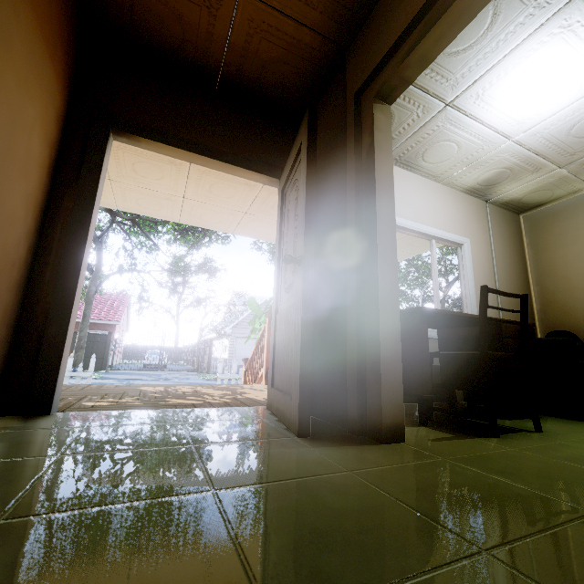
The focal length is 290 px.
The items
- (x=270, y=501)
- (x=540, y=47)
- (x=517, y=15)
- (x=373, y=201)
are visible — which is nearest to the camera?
(x=270, y=501)

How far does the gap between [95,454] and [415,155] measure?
392cm

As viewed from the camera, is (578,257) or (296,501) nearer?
(296,501)

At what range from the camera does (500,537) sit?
70cm

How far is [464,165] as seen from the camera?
141 inches

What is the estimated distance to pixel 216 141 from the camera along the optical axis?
8.77 feet

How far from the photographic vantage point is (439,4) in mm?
1504

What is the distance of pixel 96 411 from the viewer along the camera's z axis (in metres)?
1.98

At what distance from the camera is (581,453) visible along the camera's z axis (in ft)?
4.74

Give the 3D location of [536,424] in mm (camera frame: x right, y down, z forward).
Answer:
(1595, 868, 1908)

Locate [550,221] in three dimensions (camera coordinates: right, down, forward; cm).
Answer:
(386, -106, 436)

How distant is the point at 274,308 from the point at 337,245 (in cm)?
78

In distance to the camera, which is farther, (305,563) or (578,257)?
(578,257)

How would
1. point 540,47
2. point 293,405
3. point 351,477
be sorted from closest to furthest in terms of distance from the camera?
1. point 351,477
2. point 293,405
3. point 540,47

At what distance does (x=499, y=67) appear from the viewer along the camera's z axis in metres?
2.40

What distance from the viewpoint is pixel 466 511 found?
825mm

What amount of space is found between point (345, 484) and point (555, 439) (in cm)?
159

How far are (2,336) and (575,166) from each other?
5685 mm

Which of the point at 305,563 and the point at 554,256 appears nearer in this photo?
the point at 305,563

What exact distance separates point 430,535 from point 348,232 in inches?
62.6

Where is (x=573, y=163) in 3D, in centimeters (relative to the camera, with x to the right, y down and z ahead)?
(336, -153, 348)

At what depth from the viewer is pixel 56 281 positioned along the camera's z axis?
6.46 ft

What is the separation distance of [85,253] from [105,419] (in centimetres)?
115
